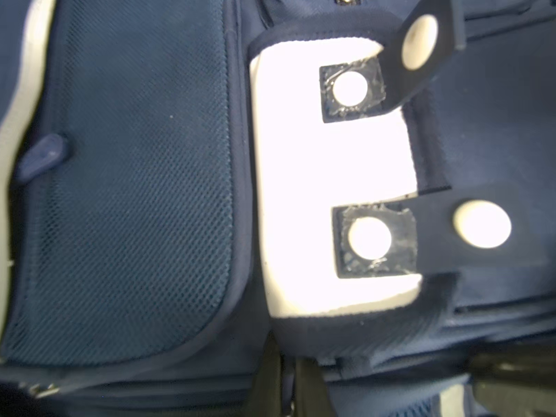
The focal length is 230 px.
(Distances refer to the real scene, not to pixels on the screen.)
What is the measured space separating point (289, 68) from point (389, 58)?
0.037m

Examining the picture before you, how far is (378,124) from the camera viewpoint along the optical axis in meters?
0.088

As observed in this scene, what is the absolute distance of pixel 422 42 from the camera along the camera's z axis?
71 millimetres

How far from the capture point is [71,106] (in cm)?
10.7

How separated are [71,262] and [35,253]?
0.61 inches

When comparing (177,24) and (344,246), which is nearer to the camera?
(344,246)

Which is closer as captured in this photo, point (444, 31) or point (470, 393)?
point (444, 31)

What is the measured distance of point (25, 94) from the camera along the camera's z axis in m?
0.106

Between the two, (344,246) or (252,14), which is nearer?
(344,246)

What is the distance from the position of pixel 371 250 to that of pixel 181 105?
0.090m

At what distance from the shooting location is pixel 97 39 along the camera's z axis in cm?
11.4

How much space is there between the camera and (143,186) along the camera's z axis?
0.306ft

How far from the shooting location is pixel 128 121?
0.100 m

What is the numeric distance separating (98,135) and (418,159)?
12.9cm

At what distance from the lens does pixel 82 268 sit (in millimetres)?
89

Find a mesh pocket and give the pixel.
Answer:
(124, 181)

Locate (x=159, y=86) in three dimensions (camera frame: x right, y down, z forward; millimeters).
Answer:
(-50, -48, 100)

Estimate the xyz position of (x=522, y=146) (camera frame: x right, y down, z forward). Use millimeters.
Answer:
(102, -24, 94)
